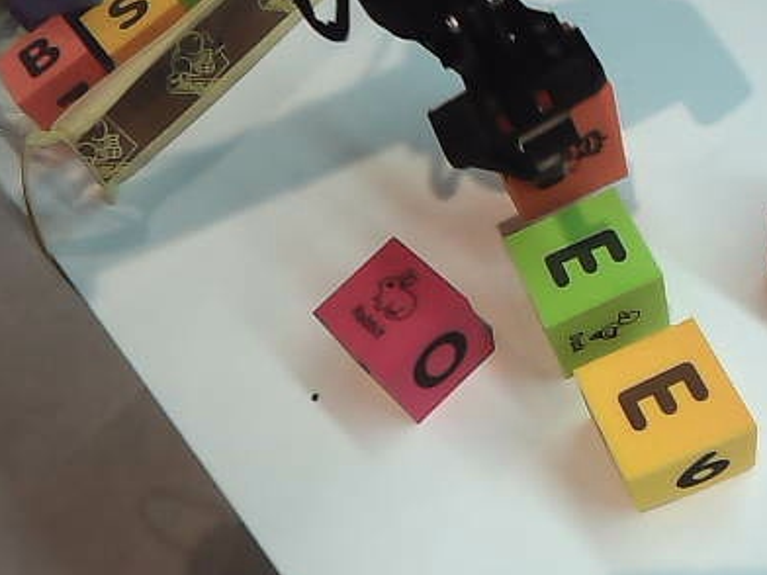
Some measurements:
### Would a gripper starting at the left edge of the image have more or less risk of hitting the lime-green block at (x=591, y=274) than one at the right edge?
less

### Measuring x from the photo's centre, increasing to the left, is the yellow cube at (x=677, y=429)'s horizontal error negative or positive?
negative

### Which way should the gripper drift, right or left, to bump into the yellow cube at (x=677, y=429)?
right

